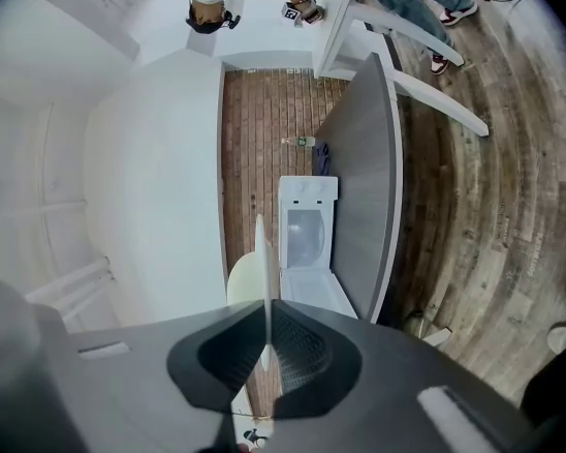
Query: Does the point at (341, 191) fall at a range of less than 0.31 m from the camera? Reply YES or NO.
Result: NO
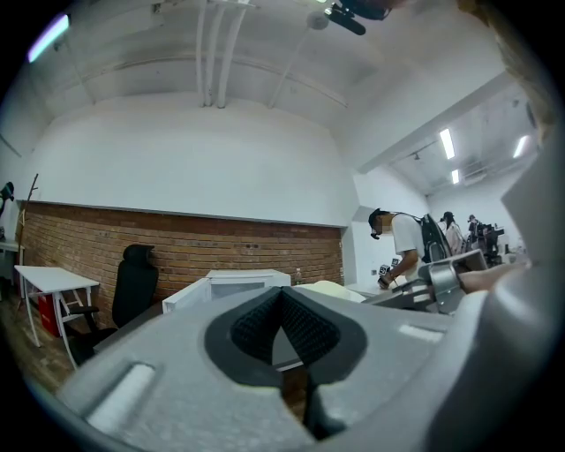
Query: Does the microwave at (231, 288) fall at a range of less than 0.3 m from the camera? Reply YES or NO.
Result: NO
